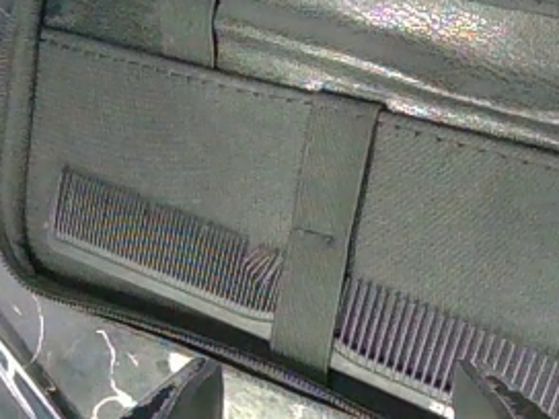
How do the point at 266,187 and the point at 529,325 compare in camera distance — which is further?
the point at 266,187

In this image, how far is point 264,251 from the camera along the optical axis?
0.758 ft

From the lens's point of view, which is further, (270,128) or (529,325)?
(270,128)

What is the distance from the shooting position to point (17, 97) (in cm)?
25.7

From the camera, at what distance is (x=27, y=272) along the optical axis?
0.271m

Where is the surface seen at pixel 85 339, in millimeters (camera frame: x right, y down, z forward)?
(-71, 48, 298)

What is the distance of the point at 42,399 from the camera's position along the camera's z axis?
316 millimetres

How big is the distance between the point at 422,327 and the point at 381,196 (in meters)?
0.037

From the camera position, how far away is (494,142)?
19.5 cm

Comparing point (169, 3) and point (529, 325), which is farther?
point (169, 3)

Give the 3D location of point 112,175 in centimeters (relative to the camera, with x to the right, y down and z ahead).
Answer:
(-5.1, -1.0, 25.2)

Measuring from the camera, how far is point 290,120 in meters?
0.219

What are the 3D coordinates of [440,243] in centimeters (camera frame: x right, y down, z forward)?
(4.2, 0.9, 20.7)

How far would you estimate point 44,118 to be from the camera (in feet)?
0.851

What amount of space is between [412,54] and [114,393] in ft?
0.570

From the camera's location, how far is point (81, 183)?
258mm

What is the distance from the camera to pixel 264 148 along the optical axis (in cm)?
22.5

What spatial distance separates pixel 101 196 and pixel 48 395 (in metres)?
0.105

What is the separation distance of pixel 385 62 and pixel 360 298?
0.063 metres

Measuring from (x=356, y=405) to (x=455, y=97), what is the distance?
89 mm

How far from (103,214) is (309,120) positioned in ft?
0.255
